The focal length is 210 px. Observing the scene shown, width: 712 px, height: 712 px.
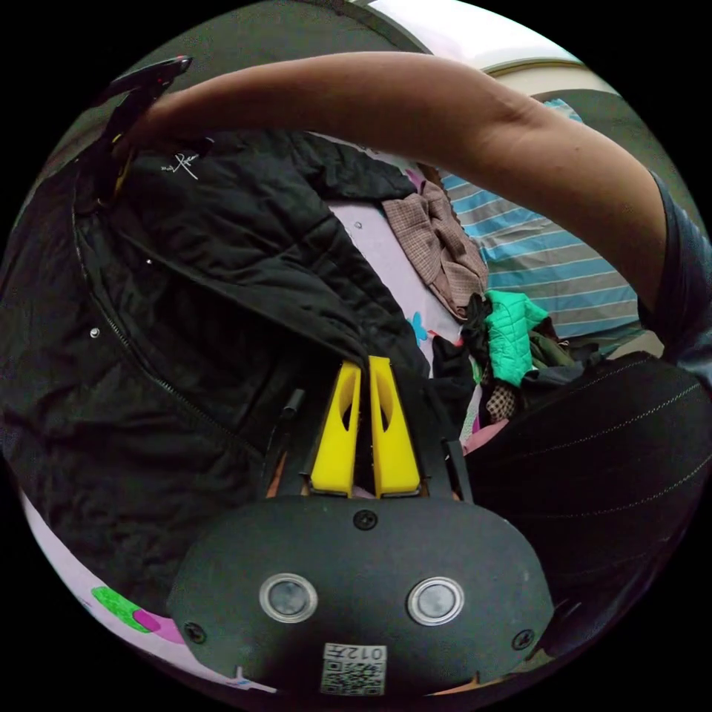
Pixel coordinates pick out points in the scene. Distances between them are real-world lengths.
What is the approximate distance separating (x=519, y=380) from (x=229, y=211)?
0.690 metres

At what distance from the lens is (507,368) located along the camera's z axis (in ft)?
1.597

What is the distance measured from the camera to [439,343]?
0.398 m

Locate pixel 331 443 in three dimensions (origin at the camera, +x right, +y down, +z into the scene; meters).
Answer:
(-0.010, 0.030, 0.074)

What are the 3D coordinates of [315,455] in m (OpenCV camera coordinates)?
(-0.016, 0.033, 0.069)

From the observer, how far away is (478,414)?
55.0 centimetres

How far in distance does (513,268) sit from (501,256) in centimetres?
6.4

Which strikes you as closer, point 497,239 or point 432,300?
point 432,300

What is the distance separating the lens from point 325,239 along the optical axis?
0.723 ft

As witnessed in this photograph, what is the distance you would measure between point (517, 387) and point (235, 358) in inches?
25.87

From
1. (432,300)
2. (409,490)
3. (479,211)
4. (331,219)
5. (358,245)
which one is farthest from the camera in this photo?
(479,211)

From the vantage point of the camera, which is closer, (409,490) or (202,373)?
(409,490)

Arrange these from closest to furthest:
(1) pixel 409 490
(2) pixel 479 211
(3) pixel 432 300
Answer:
(1) pixel 409 490 → (3) pixel 432 300 → (2) pixel 479 211

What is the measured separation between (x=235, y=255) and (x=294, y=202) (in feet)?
0.328

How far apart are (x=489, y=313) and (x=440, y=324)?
24.8 centimetres

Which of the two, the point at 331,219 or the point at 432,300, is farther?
the point at 432,300

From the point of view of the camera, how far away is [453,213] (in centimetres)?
63.0

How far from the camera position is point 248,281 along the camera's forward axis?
16.3 cm

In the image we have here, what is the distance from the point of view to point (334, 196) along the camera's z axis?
28.6cm

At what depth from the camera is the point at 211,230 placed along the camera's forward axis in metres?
0.143

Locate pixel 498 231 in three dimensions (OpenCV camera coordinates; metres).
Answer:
(0.529, -0.493, 0.593)

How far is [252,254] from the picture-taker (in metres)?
0.171

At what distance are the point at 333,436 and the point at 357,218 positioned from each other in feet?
1.249
